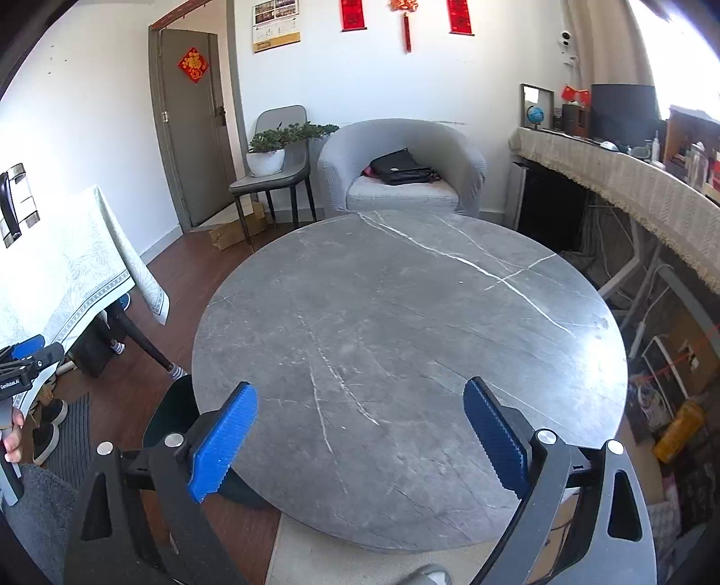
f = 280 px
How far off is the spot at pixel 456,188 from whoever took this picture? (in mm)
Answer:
1087 millimetres
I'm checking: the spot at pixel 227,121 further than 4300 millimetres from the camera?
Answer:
nope
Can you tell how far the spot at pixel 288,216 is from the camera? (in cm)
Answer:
183.3 centimetres
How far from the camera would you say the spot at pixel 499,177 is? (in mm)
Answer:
1457 millimetres
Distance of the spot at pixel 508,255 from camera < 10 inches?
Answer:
nope
